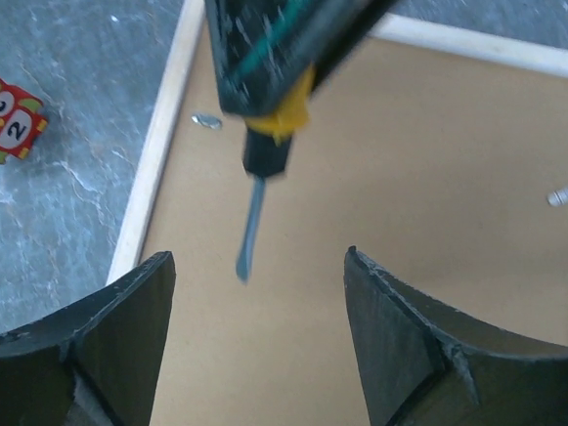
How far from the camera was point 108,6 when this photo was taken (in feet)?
1.08

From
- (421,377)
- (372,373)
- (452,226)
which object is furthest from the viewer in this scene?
(452,226)

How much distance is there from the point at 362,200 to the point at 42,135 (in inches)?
9.73

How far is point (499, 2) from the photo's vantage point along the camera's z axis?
33.7 cm

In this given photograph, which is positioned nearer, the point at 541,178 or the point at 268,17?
the point at 268,17

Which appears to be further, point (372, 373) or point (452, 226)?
point (452, 226)

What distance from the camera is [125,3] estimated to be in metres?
0.33

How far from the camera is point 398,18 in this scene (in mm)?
315

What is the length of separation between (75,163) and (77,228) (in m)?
0.05

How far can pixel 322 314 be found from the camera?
29.4 centimetres

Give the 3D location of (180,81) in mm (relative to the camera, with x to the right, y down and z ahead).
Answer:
(-76, -96, 304)

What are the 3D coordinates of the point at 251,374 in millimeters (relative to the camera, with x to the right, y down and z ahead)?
(-22, 111, 290)

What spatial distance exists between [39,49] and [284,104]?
31.1cm

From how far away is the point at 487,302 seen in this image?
0.994 feet

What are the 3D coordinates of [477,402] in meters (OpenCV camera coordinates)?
(0.027, 0.027, 0.060)

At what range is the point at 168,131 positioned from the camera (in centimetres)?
30.1

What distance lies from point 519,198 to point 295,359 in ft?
0.65

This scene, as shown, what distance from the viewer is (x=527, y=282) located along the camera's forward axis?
30.4cm

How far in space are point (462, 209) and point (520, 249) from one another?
0.05 metres

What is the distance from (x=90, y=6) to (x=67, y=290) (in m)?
0.23

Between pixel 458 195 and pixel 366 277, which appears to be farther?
pixel 458 195

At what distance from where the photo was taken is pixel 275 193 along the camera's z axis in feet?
1.00

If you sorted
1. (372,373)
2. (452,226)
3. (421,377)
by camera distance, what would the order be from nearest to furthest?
(421,377) < (372,373) < (452,226)
